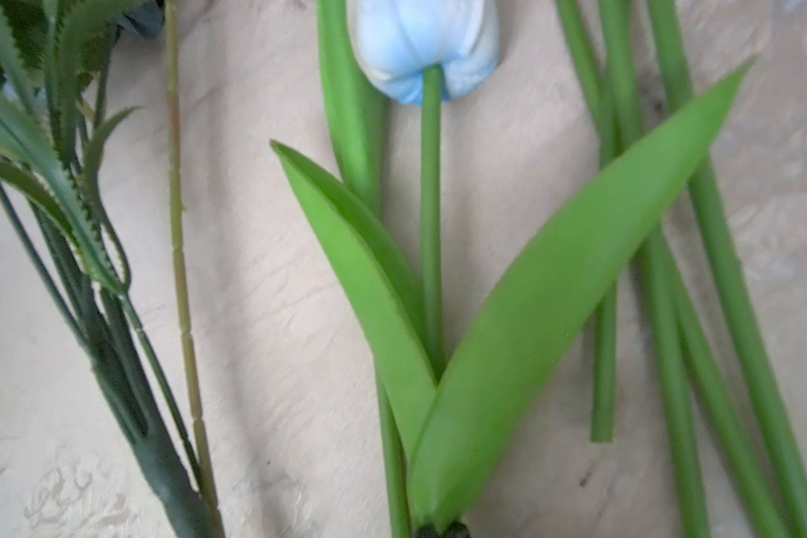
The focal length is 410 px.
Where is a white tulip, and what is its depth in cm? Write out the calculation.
Pixel: (424, 17)
Opposite edges: (350, 33), (498, 33)
Apparent size = 498 - 350 = 148 px
Actual size: about 3.6 cm
Distance = focal length * actual size / apparent size = 410 * 3.6 / 148 = 10.0 cm
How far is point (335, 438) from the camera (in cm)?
12.6
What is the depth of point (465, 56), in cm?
10.1
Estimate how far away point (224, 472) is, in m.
0.14
